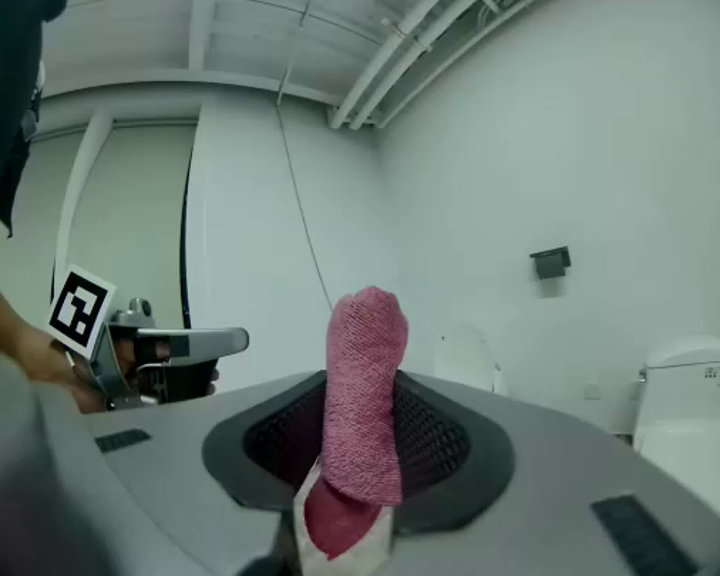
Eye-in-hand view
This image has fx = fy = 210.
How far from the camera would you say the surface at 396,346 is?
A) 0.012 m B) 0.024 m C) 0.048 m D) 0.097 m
D)
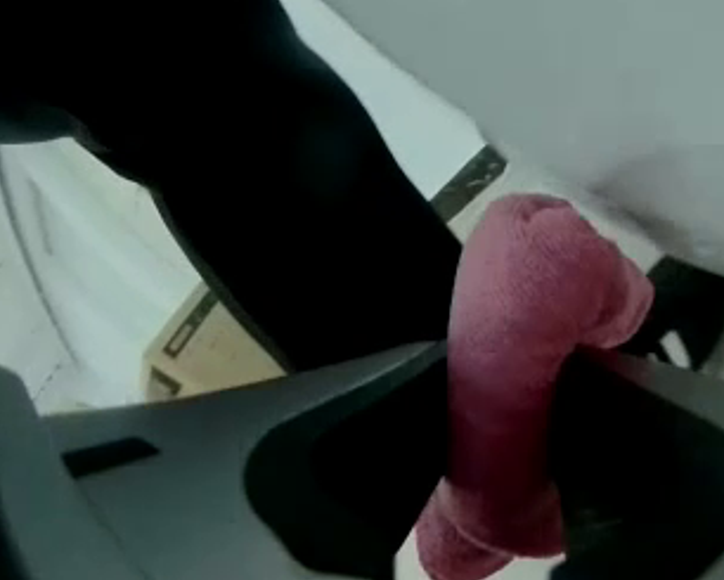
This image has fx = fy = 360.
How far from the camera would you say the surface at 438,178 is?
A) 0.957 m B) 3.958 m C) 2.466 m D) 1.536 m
A)
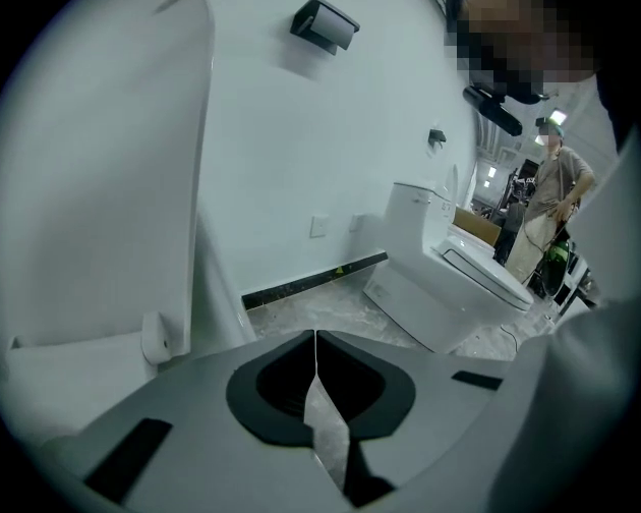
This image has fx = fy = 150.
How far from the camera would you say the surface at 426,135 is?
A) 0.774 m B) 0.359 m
A)
